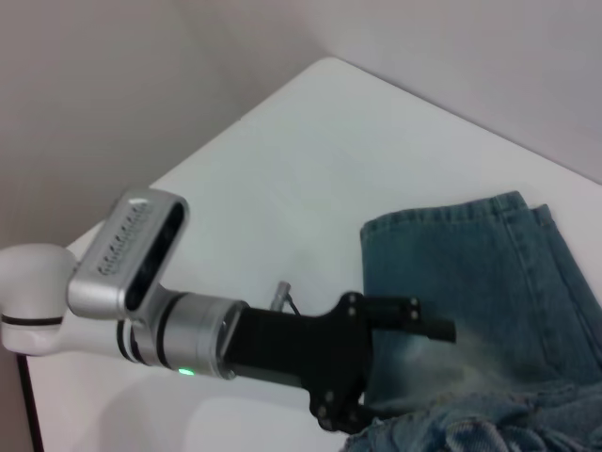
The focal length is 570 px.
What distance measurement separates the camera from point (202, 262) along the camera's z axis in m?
0.705

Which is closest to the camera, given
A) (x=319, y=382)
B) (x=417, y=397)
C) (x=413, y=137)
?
(x=319, y=382)

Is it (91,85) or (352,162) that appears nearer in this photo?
(352,162)

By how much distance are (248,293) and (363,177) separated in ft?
0.635

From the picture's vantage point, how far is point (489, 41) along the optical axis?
0.516 meters

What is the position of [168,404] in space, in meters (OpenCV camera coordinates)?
(-0.141, 0.181, 0.585)

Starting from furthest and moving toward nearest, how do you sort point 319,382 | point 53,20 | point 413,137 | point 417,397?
point 53,20 > point 413,137 > point 417,397 > point 319,382

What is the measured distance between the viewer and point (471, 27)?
522 millimetres

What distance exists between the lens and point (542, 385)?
441 mm

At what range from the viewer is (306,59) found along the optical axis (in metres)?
0.962

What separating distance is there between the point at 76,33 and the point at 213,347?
2.947 ft

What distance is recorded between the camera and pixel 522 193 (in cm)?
56.7

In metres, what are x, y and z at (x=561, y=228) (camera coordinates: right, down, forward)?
(0.231, 0.001, 0.524)

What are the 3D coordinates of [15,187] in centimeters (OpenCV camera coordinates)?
(-61.5, -8.3, 121.3)

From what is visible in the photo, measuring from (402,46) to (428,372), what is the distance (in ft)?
1.231

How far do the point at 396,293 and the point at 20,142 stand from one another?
0.929 m

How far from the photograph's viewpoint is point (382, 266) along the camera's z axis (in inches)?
22.67

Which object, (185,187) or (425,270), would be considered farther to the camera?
(185,187)

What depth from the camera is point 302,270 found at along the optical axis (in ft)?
2.050

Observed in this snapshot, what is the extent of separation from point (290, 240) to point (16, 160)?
787 mm

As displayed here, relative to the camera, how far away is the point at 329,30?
80.0 centimetres

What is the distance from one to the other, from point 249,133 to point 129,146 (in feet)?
1.705

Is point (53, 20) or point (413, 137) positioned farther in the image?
point (53, 20)
